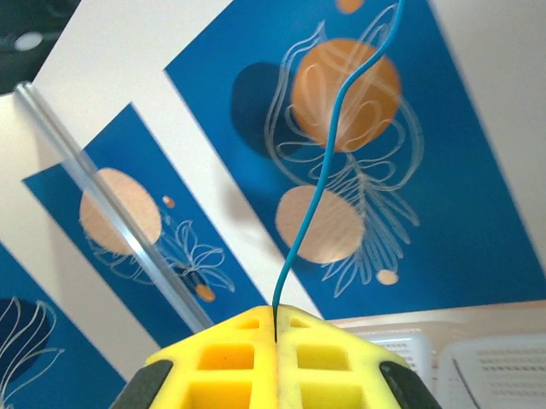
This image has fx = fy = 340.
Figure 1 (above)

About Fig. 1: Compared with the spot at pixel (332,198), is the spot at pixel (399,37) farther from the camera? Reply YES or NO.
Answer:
NO
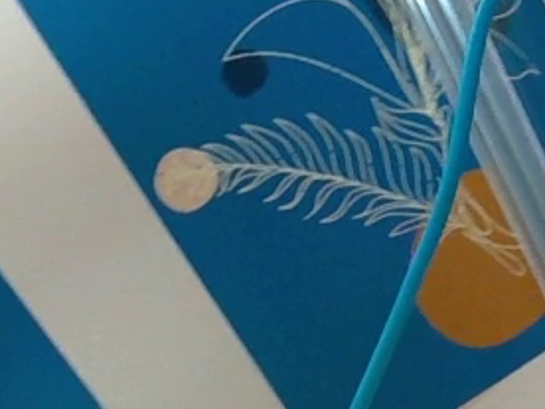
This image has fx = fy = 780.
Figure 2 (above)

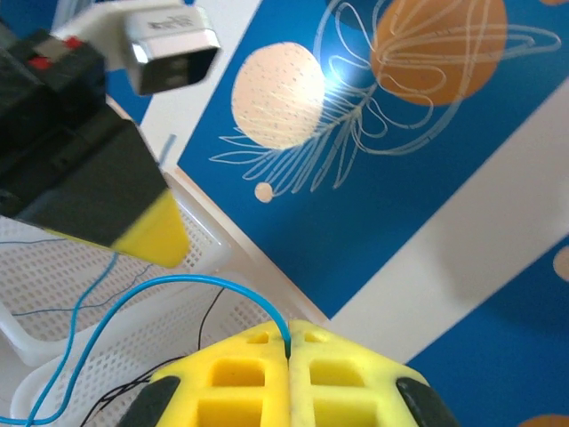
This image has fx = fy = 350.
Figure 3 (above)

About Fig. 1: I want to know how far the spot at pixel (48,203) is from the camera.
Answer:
The camera is 780 mm from the spot at pixel (48,203).
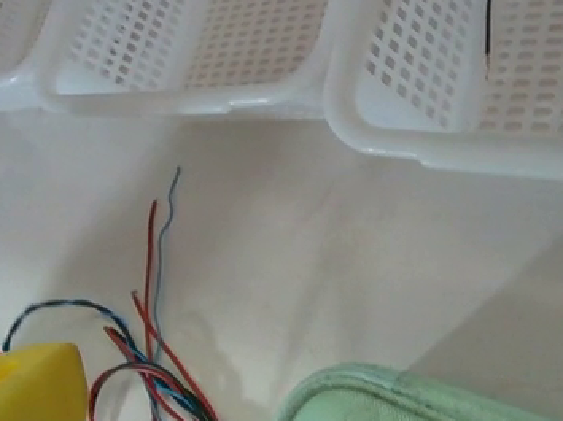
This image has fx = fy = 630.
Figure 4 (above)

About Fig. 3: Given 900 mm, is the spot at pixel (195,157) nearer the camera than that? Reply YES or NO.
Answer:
YES
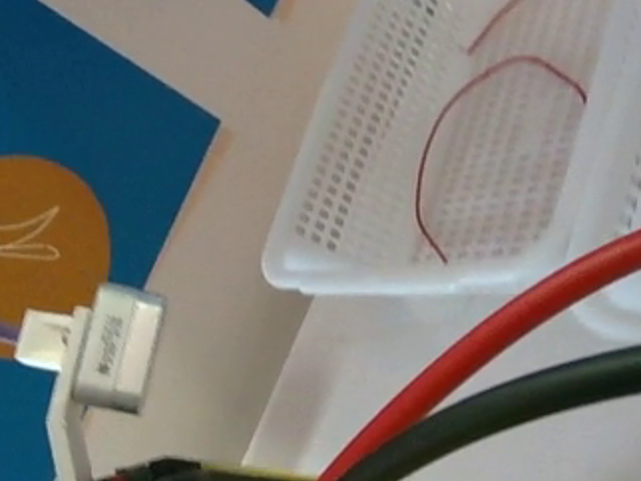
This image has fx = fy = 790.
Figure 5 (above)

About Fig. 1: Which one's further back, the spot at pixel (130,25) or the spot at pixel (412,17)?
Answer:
the spot at pixel (130,25)
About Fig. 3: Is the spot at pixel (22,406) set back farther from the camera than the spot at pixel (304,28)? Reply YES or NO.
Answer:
NO
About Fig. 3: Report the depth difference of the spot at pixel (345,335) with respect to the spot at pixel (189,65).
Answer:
390 mm.
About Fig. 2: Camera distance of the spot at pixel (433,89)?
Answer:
Looks like 638 mm.
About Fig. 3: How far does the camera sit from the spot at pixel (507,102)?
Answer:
Approximately 421 mm.
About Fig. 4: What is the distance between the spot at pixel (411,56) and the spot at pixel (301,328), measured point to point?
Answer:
Roughly 181 mm in a straight line.
